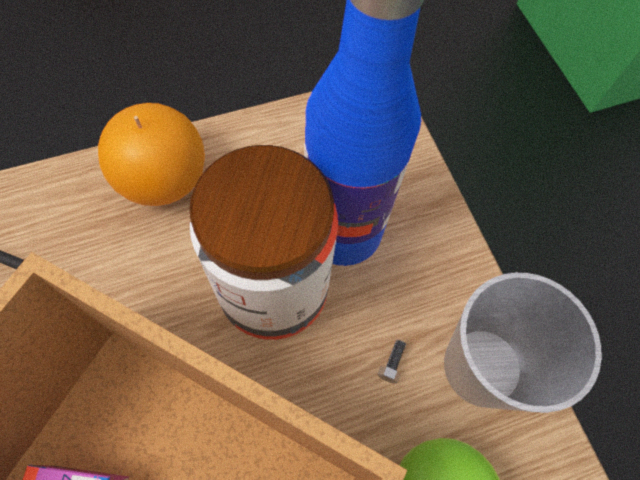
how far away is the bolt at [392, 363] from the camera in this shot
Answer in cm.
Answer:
The depth is 34.9 cm.
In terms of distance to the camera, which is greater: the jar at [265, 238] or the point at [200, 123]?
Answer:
The more distant is the point at [200, 123].
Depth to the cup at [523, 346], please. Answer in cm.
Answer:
34.9 cm.
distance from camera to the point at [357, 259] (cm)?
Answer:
Close to 37.8 cm.
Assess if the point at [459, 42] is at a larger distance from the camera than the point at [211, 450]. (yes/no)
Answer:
yes
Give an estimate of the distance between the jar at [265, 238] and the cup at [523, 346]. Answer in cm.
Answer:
Close to 20.1 cm.
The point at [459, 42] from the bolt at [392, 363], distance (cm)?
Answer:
144.7 cm
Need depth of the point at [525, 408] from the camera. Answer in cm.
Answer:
It's roughly 27.0 cm from the lens.
